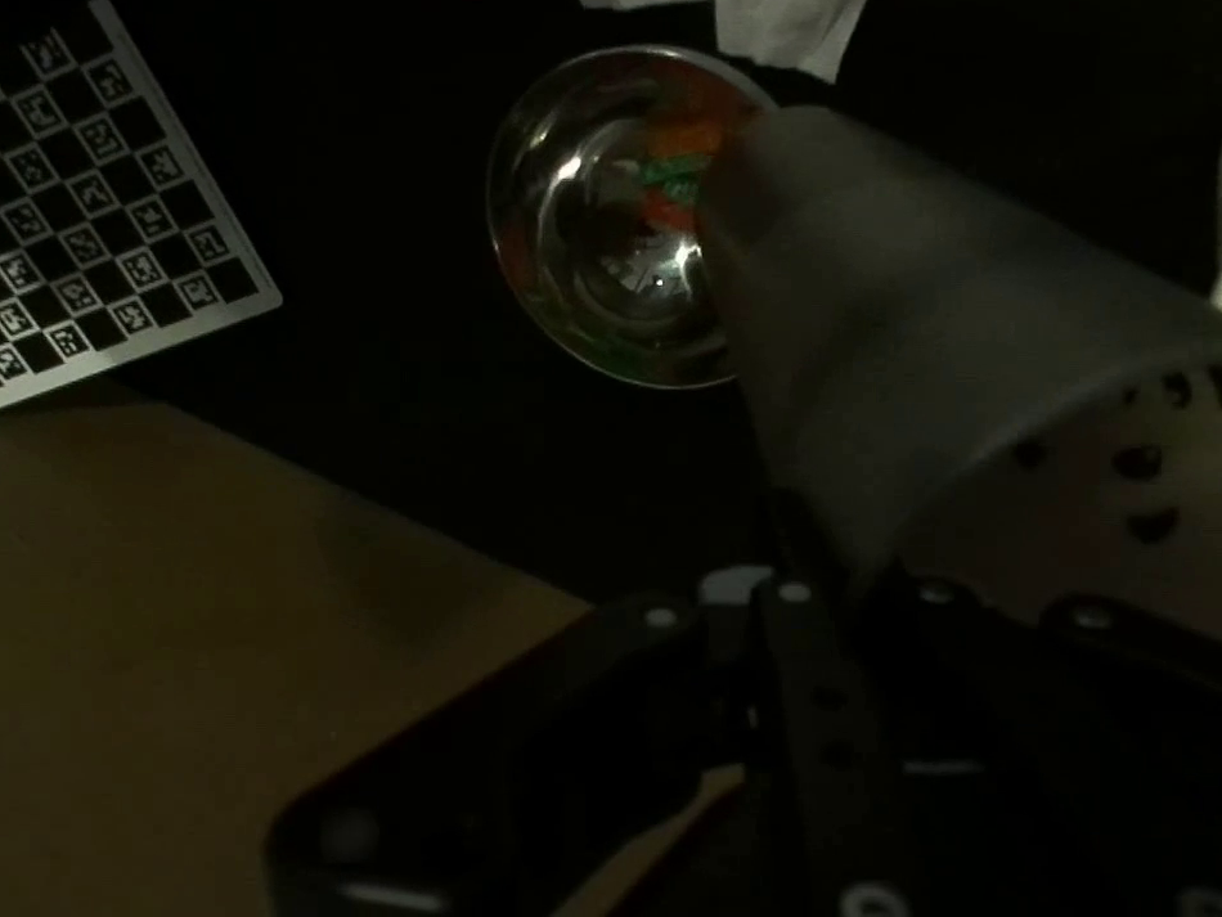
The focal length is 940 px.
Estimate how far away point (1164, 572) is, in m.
0.187
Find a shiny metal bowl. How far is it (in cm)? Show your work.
Pixel: (611, 134)
Endpoints: (595, 369), (644, 47)
Size in the image = sqrt((644 - 595)^2 + (369 - 47)^2) = 326 px
Real size: about 11.6 cm
Distance = focal length * real size / size in the image = 940 * 11.6 / 326 = 33.4 cm
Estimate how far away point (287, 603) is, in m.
0.494
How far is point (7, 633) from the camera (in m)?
0.441
